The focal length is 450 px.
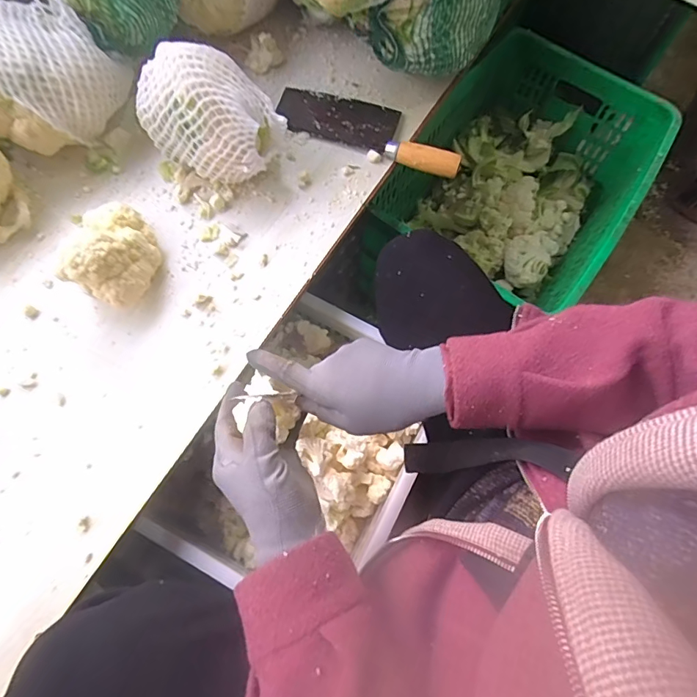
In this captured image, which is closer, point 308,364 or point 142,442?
point 142,442

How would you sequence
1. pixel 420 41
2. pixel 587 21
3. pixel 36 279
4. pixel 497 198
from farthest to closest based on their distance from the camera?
1. pixel 587 21
2. pixel 497 198
3. pixel 420 41
4. pixel 36 279

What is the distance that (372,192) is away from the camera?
61.3cm

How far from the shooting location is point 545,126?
3.036ft

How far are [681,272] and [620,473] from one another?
1.086m

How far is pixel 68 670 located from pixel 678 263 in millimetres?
1285

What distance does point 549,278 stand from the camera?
94.6 cm

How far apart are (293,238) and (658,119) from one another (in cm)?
73.3

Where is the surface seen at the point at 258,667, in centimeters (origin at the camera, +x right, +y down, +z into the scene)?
(-6.0, 21.4, 30.3)

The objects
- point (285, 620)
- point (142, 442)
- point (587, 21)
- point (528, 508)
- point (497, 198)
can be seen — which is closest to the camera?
point (285, 620)

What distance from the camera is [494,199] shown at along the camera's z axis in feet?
3.052

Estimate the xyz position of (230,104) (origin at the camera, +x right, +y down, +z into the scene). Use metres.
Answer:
(-0.131, -0.270, 0.501)

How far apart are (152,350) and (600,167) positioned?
37.54 inches

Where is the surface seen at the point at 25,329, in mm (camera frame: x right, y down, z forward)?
(-358, -21, 502)

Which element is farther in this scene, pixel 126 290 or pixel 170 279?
pixel 170 279

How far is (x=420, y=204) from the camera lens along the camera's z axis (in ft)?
3.371

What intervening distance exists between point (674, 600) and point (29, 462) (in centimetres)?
52.6

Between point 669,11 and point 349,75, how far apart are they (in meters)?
0.968

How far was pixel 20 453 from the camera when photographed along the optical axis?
1.500ft

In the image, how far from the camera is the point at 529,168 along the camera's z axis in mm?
959

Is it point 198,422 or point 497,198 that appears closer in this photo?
point 198,422

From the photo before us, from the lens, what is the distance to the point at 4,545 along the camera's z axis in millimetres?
427

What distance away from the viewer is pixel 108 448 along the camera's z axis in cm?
46.7
